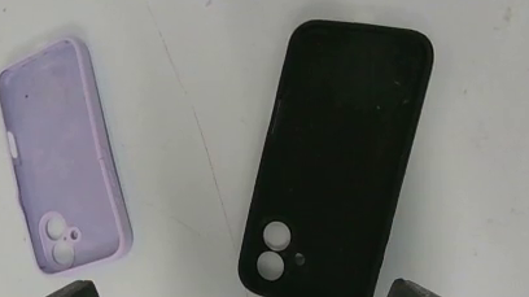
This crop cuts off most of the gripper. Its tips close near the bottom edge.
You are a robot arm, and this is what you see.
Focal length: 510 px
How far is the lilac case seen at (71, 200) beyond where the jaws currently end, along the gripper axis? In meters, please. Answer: 0.15 m.
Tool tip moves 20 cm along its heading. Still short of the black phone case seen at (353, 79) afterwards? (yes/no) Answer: No.
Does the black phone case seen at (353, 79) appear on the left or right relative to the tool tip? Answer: Right.
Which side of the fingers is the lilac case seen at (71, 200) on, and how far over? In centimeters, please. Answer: Left: 11 cm.
